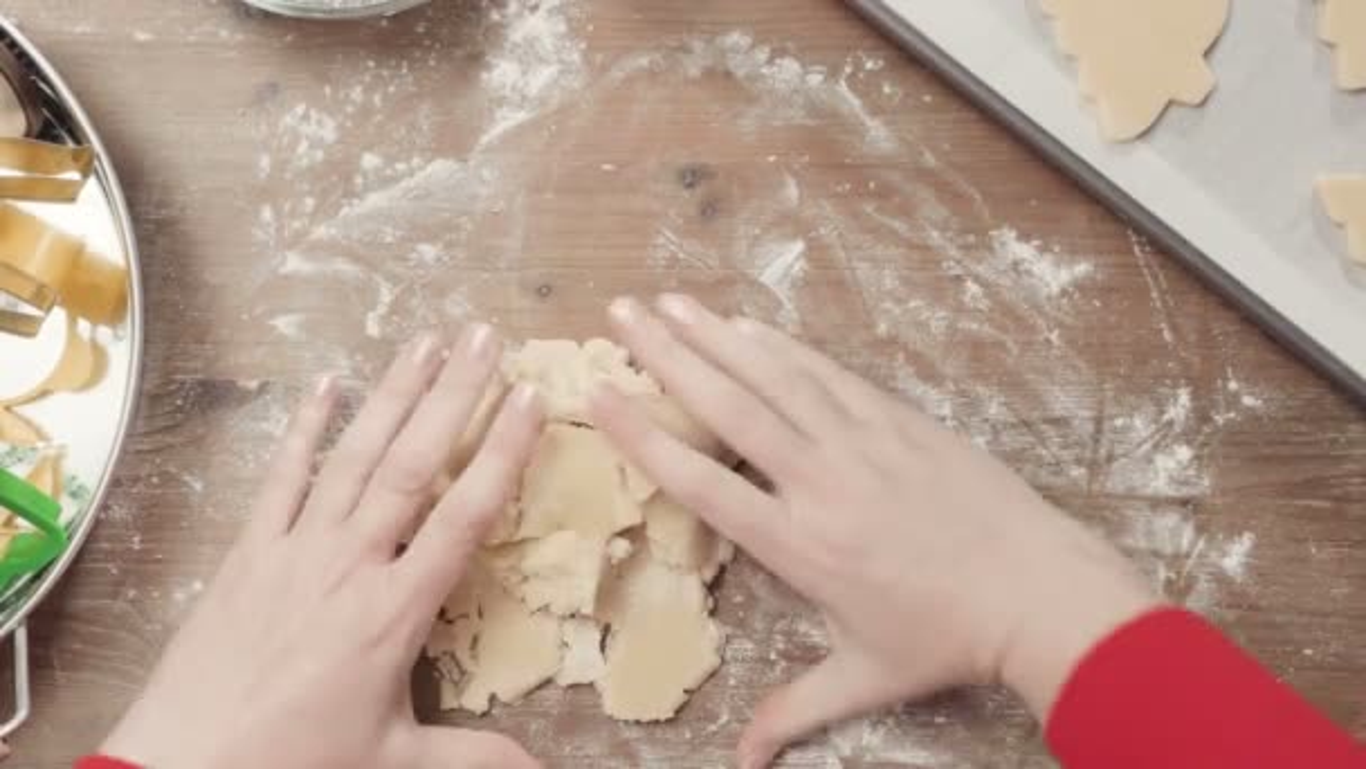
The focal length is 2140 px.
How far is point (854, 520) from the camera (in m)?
0.71
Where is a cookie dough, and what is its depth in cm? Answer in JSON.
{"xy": [585, 556], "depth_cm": 73.8}
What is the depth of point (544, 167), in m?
0.78
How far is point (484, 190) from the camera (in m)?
0.78
